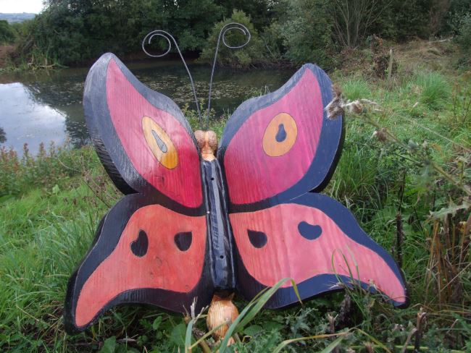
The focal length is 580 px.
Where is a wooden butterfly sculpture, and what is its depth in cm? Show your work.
Pixel: (218, 203)
Edge pixels: (117, 186), (392, 258)
Span in the image = √((392 - 117)² + (258 - 186)²) = 284 px
Real span ≈ 83.8 cm
Depth = focal length × real span / span in the image = 580 × 83.8 / 284 = 171.1 cm
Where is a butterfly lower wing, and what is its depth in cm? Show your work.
Pixel: (311, 252)
Edge pixels: (234, 236), (399, 270)
Span in the image = √((399 - 234)² + (270 - 236)²) = 168 px
Real span ≈ 47.8 cm
Depth = focal length × real span / span in the image = 580 × 47.8 / 168 = 165.0 cm
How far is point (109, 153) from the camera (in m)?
1.612
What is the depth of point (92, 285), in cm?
142.7
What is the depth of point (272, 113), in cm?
192.4
